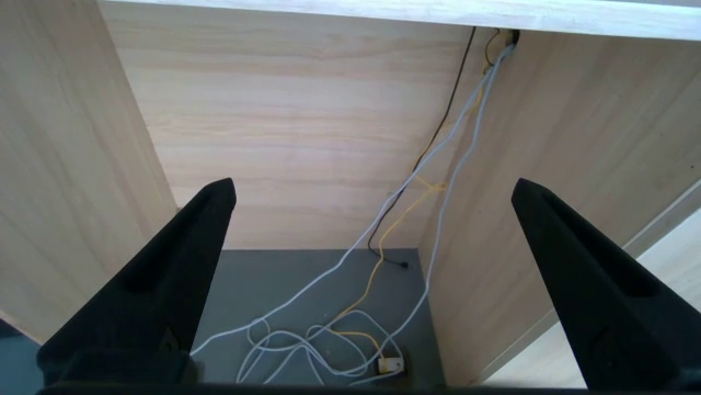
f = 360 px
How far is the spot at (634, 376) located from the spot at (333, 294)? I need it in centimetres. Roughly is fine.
100 centimetres
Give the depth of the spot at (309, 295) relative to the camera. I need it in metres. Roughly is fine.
1.05 metres
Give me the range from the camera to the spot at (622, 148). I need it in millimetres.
437 millimetres
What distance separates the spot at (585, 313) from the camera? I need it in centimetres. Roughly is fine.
9 centimetres
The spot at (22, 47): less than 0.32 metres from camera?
no
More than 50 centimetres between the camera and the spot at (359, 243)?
yes
